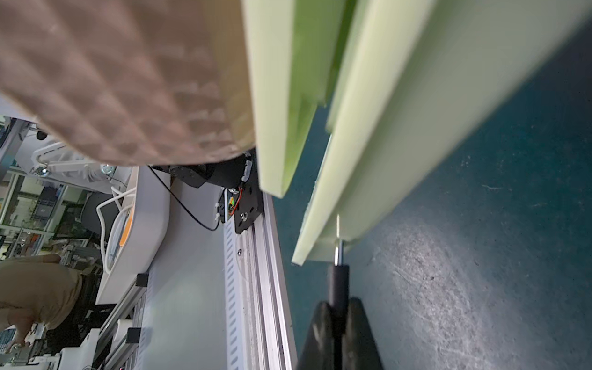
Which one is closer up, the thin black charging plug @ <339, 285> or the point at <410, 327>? The thin black charging plug @ <339, 285> is closer to the camera.
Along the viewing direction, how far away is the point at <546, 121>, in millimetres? That's 201 millimetres.
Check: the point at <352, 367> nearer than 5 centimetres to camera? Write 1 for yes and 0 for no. 0
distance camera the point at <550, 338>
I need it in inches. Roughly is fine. Around 7 inches.
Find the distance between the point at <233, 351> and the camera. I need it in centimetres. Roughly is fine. Depth: 46 centimetres.
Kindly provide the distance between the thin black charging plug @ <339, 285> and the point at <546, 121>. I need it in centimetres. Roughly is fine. ~21 centimetres
